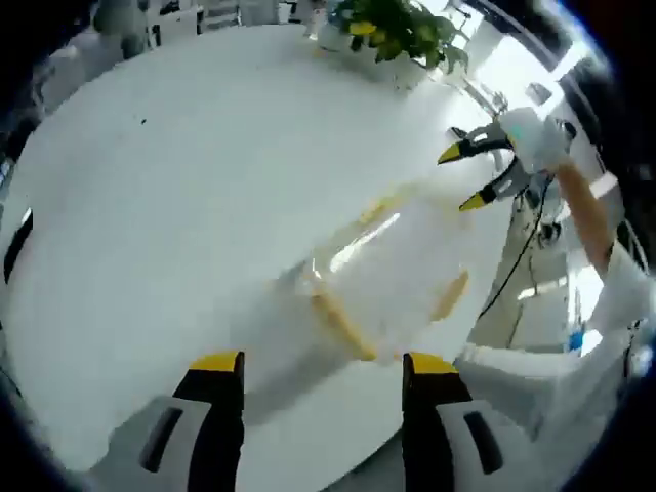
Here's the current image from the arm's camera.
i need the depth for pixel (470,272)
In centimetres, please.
31.9
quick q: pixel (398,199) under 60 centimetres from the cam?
Yes
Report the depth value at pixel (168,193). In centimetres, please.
18.7
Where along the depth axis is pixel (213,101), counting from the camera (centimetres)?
25.1
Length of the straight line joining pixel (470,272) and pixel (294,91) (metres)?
0.453
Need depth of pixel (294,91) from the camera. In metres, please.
0.313
